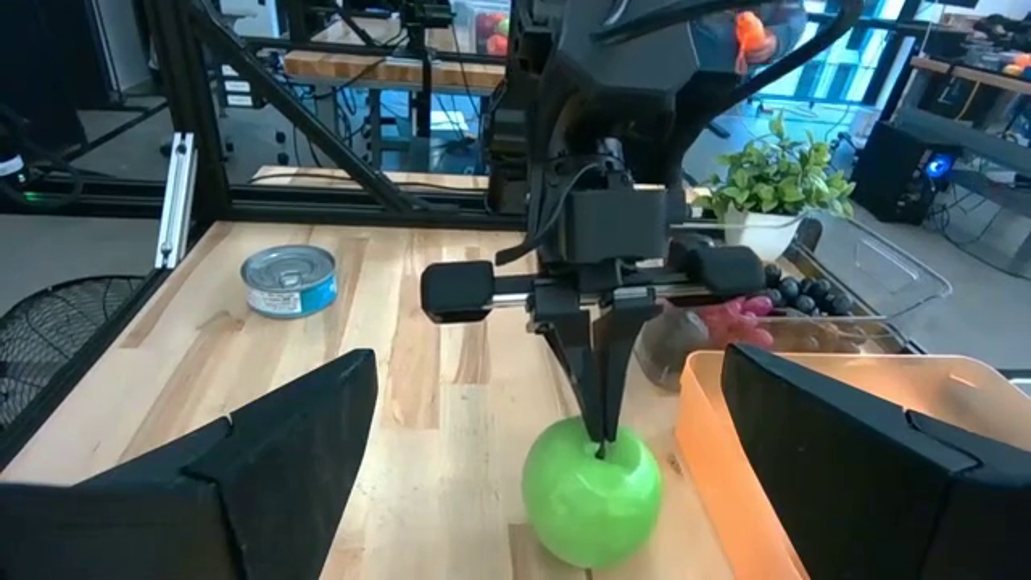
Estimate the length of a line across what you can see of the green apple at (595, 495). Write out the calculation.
Actual span ~ 7.9 cm
Edge pixels: (522, 477), (658, 512)
Span in pixels = sqrt((658 - 522)**2 + (512 - 477)**2) = 140 px
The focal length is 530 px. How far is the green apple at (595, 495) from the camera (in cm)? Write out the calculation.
Distance from the camera = focal length * actual span / span in pixels = 530 * 7.9 / 140 = 29.9 cm
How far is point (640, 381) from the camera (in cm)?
46.0
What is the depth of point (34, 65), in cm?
263.3
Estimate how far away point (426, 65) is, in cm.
149.8
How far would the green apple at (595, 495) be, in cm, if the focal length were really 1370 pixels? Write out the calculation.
Distance from the camera = focal length * actual span / span in pixels = 1370 * 7.9 / 140 = 77.3 cm
